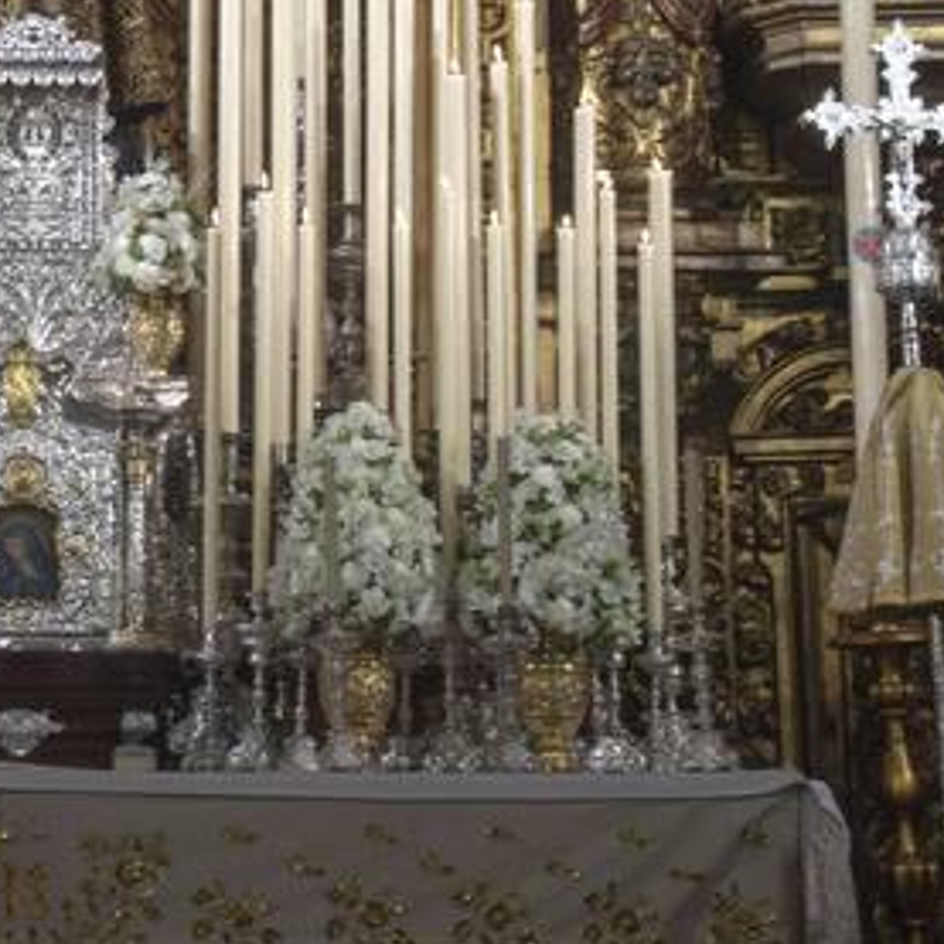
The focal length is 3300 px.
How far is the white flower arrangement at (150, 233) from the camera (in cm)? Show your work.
Edge pixels: (151, 167), (151, 300)
Actual span ≈ 34.0 cm
Span in pixels = 300 − 167 = 133 px
Depth = focal length × actual span ÷ span in pixels = 3300 × 34.0 ÷ 133 = 843.6 cm
